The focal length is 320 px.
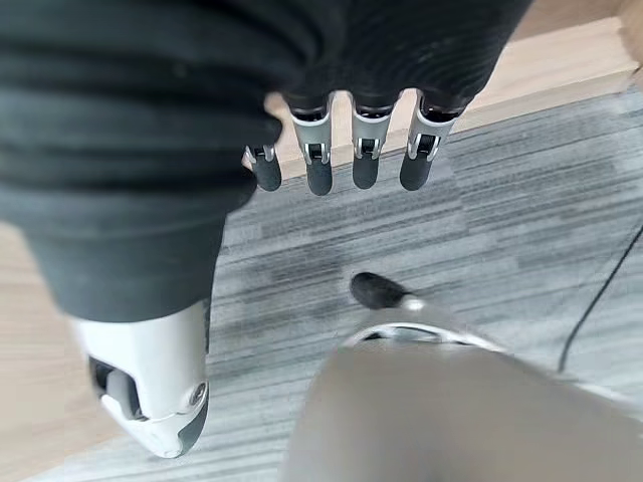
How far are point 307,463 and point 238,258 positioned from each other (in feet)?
1.82

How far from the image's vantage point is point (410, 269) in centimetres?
61.4

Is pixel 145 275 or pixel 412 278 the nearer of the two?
pixel 145 275

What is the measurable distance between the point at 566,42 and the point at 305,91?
0.76 metres

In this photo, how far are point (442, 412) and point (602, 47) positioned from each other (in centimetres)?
75.7

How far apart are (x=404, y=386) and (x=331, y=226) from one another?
0.51m

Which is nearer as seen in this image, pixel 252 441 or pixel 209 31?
pixel 209 31

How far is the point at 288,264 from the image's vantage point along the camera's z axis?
25.69 inches

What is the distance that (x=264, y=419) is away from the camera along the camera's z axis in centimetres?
61.4

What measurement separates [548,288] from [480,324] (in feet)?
0.45

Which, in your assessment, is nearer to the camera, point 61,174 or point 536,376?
point 61,174

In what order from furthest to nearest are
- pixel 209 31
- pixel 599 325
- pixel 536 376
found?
pixel 599 325 > pixel 536 376 > pixel 209 31

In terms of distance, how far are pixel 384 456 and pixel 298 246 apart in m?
0.54

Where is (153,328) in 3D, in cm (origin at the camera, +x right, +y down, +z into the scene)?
(-3.5, 1.7, 7.3)

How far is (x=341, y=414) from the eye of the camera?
0.15 metres

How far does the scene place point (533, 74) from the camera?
0.56 metres

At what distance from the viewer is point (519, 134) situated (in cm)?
61.7

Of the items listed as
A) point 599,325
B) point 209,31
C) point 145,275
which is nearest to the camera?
point 209,31

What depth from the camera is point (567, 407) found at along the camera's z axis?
13.8 cm

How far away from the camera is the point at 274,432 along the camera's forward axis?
0.61 m

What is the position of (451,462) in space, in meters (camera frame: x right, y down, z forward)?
(0.054, 0.076, 0.117)

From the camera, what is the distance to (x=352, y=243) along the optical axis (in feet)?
2.10

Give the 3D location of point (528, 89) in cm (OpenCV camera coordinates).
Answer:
(39.5, -29.6, 56.0)
